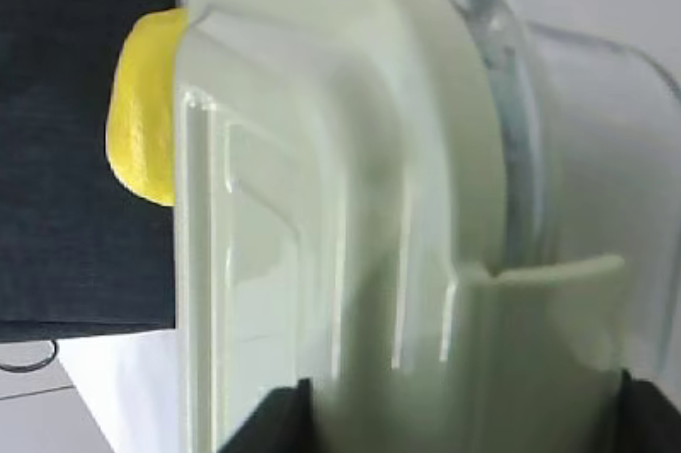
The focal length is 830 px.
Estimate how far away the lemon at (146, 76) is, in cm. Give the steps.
Physical size ≈ 6.0 cm
Edge pixels: (137, 192), (151, 14)
Apparent size = √((151 − 137)² + (192 − 14)²) = 179 px
Depth = focal length × physical size ÷ apparent size = 830 × 6.0 ÷ 179 = 27.8 cm
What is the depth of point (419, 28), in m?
0.09
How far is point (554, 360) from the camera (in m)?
0.09
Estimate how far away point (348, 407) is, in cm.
9.9
